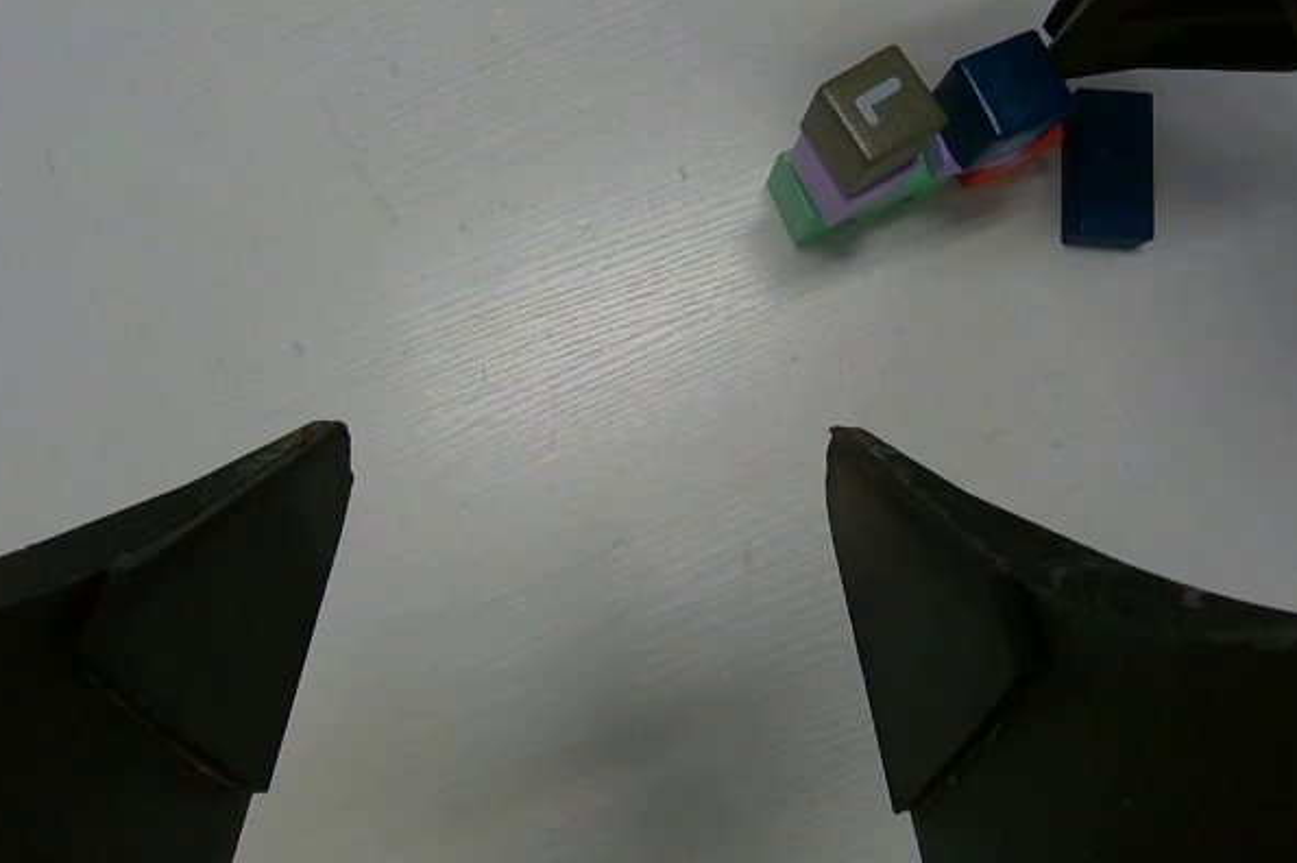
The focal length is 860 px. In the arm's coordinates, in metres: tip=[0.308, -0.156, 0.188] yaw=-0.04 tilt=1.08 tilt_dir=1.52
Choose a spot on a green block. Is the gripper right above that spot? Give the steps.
Green block: at (805, 201)
Going straight down, the gripper lands at: (596, 483)
Offset right in the picture ≈ 0.074 m
Offset up in the picture ≈ 0.099 m
Picture right, in the arm's axes = (cos(yaw), sin(yaw)) = (cos(-0.04), sin(-0.04)) = (0.999, -0.040)
Picture up, in the arm's axes = (-sin(yaw), cos(yaw)) = (0.040, 0.999)
Move = offset right × picture right + offset up × picture up = 0.074 × (0.999, -0.040) + 0.099 × (0.040, 0.999) = (0.078, 0.096) m
Goal = tip + move = (0.308, -0.156) + (0.078, 0.096) = (0.386, -0.060) m
Distance to move = √(0.078² + 0.096²) = 0.124 m
Lined up (within 0.02 m)? 0.124 ≥ 0.02, so no
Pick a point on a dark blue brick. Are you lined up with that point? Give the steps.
Dark blue brick: at (1108, 166)
Going straight down, the gripper lands at: (596, 483)
Offset right in the picture ≈ 0.195 m
Offset up in the picture ≈ 0.120 m
Picture right, in the arm's axes = (cos(yaw), sin(yaw)) = (cos(-0.04), sin(-0.04)) = (0.999, -0.040)
Picture up, in the arm's axes = (-sin(yaw), cos(yaw)) = (0.040, 0.999)
Move = offset right × picture right + offset up × picture up = 0.195 × (0.999, -0.040) + 0.120 × (0.040, 0.999) = (0.200, 0.112) m
Goal = tip + move = (0.308, -0.156) + (0.200, 0.112) = (0.508, -0.044) m
Distance to move = √(0.200² + 0.112²) = 0.229 m
Lined up (within 0.02 m)? 0.229 ≥ 0.02, so no
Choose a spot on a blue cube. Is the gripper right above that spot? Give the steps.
Blue cube: at (1005, 92)
Going straight down, the gripper lands at: (596, 483)
Offset right in the picture ≈ 0.128 m
Offset up in the picture ≈ 0.118 m
Picture right, in the arm's axes = (cos(yaw), sin(yaw)) = (cos(-0.04), sin(-0.04)) = (0.999, -0.040)
Picture up, in the arm's axes = (-sin(yaw), cos(yaw)) = (0.040, 0.999)
Move = offset right × picture right + offset up × picture up = 0.128 × (0.999, -0.040) + 0.118 × (0.040, 0.999) = (0.133, 0.113) m
Goal = tip + move = (0.308, -0.156) + (0.133, 0.113) = (0.441, -0.043) m
Distance to move = √(0.133² + 0.113²) = 0.175 m
Lined up (within 0.02 m)? 0.175 ≥ 0.02, so no
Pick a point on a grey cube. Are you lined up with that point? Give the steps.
Grey cube: at (875, 118)
Going straight down, the gripper lands at: (596, 483)
Offset right in the picture ≈ 0.082 m
Offset up in the picture ≈ 0.102 m
Picture right, in the arm's axes = (cos(yaw), sin(yaw)) = (cos(-0.04), sin(-0.04)) = (0.999, -0.040)
Picture up, in the arm's axes = (-sin(yaw), cos(yaw)) = (0.040, 0.999)
Move = offset right × picture right + offset up × picture up = 0.082 × (0.999, -0.040) + 0.102 × (0.040, 0.999) = (0.086, 0.099) m
Goal = tip + move = (0.308, -0.156) + (0.086, 0.099) = (0.394, -0.057) m
Distance to move = √(0.086² + 0.099²) = 0.131 m
Lined up (within 0.02 m)? 0.131 ≥ 0.02, so no
